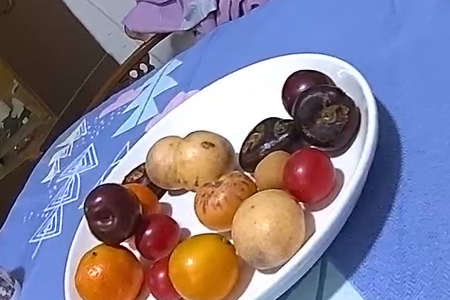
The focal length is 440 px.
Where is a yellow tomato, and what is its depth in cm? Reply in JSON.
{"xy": [202, 265], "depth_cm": 22.7}
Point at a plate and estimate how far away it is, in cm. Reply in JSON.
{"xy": [229, 106], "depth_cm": 37.1}
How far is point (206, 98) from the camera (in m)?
0.38
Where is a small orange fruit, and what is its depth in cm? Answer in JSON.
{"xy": [150, 206], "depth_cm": 31.5}
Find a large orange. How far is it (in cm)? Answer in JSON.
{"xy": [107, 278], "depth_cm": 26.4}
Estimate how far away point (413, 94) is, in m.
0.28
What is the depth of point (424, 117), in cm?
26.4
